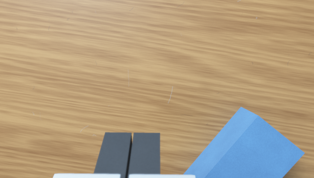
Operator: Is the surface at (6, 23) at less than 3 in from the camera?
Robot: No
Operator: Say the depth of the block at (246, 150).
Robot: 5.8 in
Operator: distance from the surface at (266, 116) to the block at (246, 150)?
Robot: 1.9 in
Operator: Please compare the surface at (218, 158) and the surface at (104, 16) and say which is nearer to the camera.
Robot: The surface at (218, 158)
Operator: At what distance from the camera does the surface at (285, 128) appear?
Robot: 7.1 in
